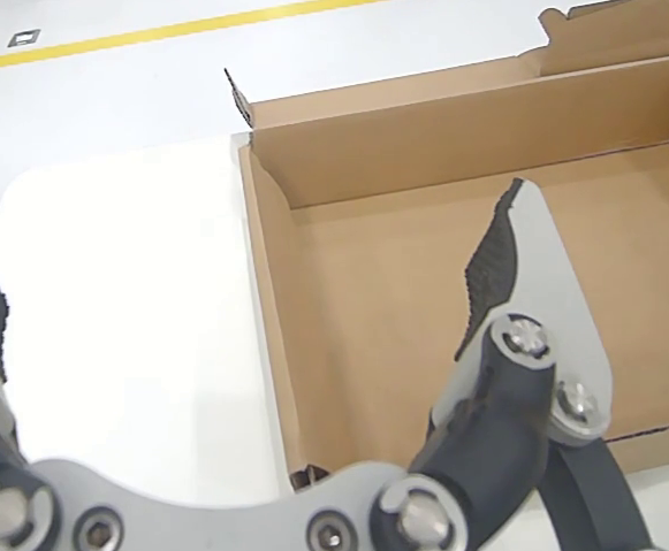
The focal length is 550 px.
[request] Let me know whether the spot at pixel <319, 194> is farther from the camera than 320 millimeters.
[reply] yes
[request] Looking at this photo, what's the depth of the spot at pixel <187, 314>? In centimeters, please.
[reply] Its depth is about 36.9 centimeters.
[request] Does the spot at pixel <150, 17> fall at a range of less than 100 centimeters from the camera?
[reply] no
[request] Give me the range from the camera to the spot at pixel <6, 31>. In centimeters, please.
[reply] About 196.3 centimeters.
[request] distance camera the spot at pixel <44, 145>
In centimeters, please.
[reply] It's roughly 153.8 centimeters from the lens.
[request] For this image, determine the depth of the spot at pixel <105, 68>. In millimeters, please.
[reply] About 1763 millimeters.
